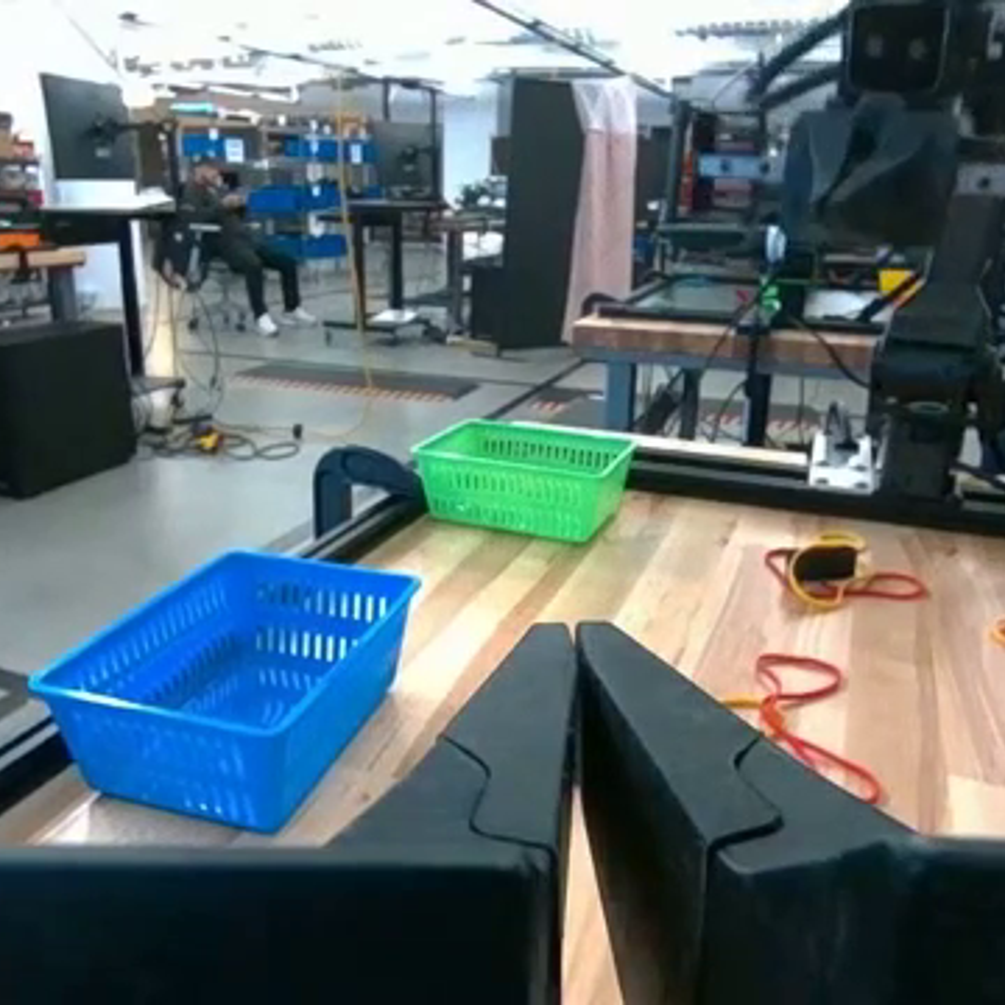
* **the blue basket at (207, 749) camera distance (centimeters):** 33.6
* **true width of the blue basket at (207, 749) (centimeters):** 12.6
